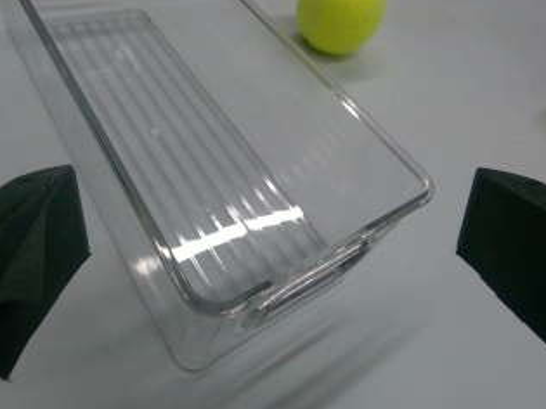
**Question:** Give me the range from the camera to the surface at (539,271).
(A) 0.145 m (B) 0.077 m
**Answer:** (B)

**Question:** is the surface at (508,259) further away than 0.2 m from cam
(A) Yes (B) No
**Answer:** (B)

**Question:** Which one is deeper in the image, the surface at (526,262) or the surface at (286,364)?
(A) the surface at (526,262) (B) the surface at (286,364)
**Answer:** (B)

